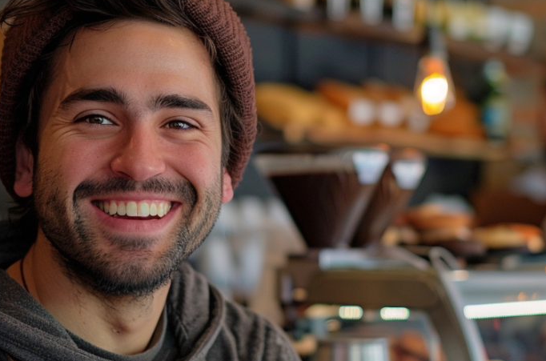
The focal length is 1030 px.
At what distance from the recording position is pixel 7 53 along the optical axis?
139 centimetres

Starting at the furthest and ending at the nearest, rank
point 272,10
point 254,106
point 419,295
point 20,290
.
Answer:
point 272,10 → point 419,295 → point 254,106 → point 20,290

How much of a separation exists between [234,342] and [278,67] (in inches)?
125

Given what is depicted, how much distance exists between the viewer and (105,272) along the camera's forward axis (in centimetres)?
131

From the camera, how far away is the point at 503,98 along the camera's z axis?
18.2 ft

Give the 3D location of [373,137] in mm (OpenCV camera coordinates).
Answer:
(435, -187, 4459)

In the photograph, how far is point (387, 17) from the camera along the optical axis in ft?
15.3

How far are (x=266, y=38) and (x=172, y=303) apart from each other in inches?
124

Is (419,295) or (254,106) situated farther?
(419,295)

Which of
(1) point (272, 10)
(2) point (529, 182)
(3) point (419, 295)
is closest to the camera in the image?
(3) point (419, 295)

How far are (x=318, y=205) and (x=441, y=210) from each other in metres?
0.95

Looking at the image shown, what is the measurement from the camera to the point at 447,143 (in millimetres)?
4996

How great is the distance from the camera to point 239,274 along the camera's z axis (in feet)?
10.3

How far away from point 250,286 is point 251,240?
0.15m

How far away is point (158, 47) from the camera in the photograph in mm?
1337

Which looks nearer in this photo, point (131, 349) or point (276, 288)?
point (131, 349)

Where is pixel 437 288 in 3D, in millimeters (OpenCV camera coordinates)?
(299, 196, 1866)

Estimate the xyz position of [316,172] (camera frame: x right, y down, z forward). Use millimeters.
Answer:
(87, -16, 2045)

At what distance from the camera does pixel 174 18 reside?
136 cm

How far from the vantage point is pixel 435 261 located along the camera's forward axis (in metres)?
1.94

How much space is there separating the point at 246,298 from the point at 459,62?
9.76 ft

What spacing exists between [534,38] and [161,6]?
4922mm

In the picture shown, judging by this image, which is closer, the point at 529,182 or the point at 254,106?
the point at 254,106
